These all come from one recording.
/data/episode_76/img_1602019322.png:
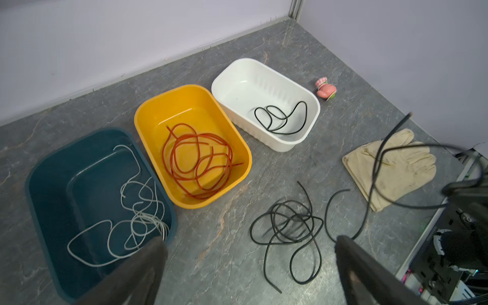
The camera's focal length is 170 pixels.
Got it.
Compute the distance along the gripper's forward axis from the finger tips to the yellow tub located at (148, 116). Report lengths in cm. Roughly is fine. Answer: Approx. 30 cm
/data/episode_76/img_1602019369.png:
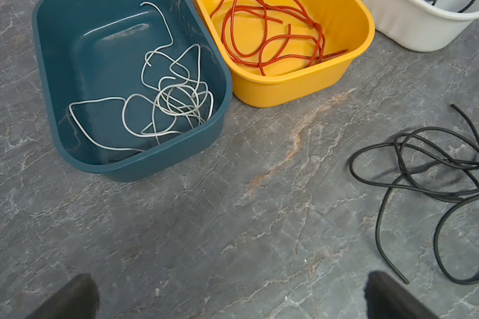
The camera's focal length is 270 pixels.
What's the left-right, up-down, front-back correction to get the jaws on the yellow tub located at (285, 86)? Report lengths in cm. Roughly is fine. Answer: Right by 6 cm, then up by 1 cm, then forward by 20 cm
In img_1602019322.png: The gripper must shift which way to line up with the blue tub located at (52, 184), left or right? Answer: Left
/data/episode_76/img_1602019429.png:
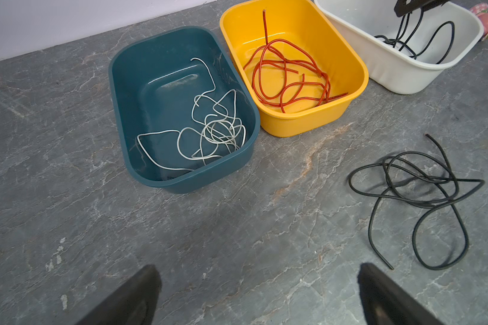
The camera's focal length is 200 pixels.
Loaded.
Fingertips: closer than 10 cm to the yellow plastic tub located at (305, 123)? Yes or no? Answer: No
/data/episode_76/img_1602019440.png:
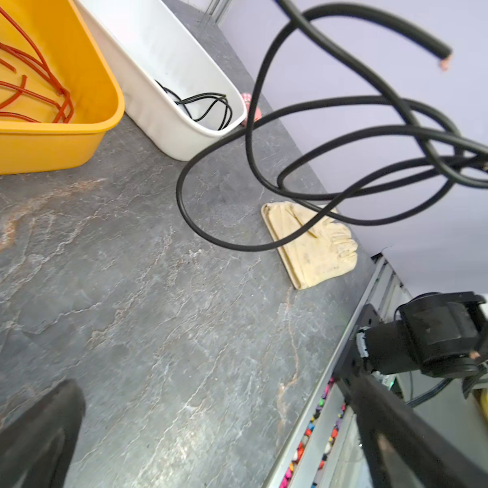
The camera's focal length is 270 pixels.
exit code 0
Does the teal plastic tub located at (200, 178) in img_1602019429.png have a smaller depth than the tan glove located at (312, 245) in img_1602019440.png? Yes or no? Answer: Yes
